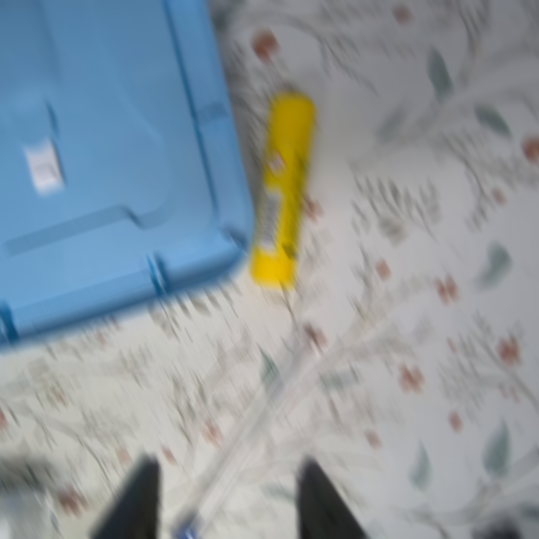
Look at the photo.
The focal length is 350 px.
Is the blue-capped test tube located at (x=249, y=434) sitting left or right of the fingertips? Right.
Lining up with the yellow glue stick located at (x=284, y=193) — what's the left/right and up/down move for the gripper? Right 3.2 cm; up 4.2 cm.
